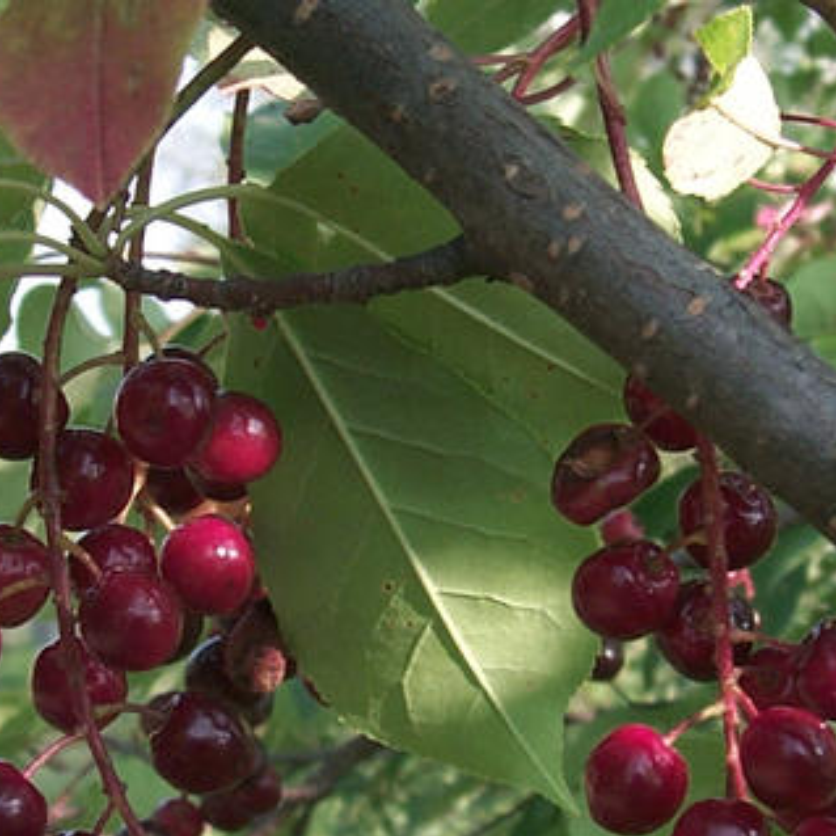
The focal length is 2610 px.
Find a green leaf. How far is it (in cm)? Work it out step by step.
Location: (415, 549)
Edge pixels: (300, 313), (562, 805)
Size in the image = √((562 - 300)² + (805 - 313)²) = 557 px
True size ≈ 4.8 cm
Distance = focal length · true size / size in the image = 2610 · 4.8 / 557 = 22.5 cm
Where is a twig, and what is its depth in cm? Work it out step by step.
Location: (302, 284)
Edge pixels: (114, 281), (478, 271)
Size in the image = √((478 - 114)² + (281 - 271)²) = 364 px
True size ≈ 2.9 cm
Distance = focal length · true size / size in the image = 2610 · 2.9 / 364 = 20.8 cm
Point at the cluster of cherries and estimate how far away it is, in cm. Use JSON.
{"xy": [111, 643], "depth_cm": 21.5}
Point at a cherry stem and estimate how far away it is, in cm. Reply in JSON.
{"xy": [66, 596], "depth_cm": 21.2}
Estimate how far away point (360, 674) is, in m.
0.222
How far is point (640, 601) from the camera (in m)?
0.216
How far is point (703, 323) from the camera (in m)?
0.186
